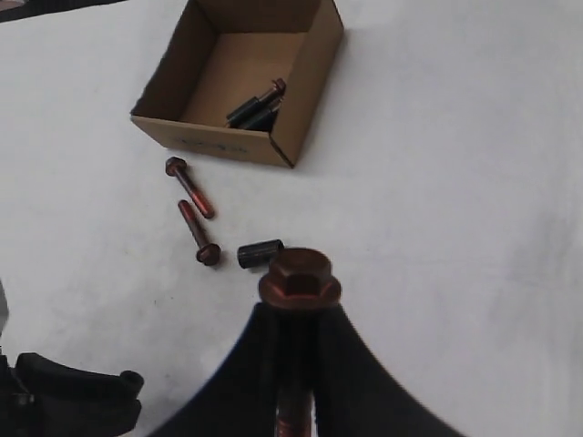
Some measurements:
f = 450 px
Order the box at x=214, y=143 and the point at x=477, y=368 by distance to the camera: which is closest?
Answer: The point at x=477, y=368.
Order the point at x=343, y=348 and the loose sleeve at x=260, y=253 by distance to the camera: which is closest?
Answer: The point at x=343, y=348.
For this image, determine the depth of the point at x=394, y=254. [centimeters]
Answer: 32.0 centimeters.
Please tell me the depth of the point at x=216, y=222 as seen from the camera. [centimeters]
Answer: 38.7 centimeters.
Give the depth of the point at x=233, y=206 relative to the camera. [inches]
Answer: 15.3 inches.
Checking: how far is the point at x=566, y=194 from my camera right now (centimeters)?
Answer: 29.5 centimeters.
